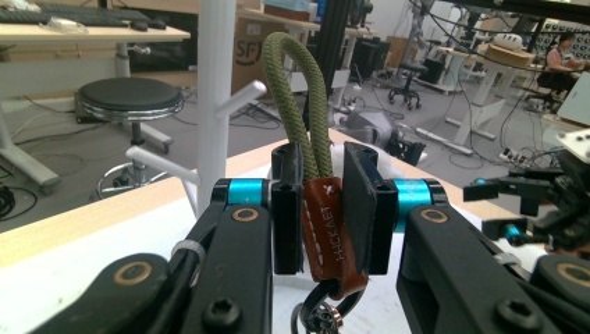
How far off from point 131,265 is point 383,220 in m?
0.061

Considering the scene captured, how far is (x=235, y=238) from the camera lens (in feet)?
0.216

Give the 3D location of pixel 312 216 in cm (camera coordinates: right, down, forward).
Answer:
(0.6, 1.8, 10.9)

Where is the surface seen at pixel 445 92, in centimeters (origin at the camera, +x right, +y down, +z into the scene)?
(203.3, -100.7, 405.7)

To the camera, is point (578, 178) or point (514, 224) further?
point (514, 224)

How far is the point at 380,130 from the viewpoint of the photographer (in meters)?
2.051

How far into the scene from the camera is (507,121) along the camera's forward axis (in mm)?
3411

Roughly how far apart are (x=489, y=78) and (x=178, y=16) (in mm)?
2409

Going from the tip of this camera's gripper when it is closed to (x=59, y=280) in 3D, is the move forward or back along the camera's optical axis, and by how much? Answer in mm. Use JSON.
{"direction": "forward", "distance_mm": 159}

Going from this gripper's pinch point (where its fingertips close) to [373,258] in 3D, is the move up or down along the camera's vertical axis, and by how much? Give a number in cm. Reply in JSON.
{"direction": "down", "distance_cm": 1.8}

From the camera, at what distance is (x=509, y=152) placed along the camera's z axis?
269.7 cm

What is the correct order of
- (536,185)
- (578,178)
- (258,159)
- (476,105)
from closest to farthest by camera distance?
1. (578,178)
2. (536,185)
3. (258,159)
4. (476,105)

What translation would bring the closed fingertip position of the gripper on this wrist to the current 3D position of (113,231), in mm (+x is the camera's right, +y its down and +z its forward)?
(-211, 64, 219)

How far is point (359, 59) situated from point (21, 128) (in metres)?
3.186

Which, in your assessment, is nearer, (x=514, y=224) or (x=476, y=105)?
(x=514, y=224)

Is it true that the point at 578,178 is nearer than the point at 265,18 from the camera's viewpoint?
Yes

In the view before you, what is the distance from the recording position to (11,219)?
1.133 m

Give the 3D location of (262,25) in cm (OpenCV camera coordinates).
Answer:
(-26.9, -115.5, 246.0)

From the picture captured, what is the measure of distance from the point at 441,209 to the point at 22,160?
177.5cm

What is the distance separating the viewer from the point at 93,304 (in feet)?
0.168

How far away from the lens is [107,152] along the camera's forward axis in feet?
5.344

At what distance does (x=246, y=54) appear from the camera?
2.540m

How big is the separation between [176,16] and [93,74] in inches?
30.14

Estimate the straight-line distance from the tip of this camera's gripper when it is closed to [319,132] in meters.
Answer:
0.024

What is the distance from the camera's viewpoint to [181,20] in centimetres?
210.6

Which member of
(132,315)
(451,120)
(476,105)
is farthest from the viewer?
(451,120)

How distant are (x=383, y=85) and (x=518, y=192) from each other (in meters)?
3.815
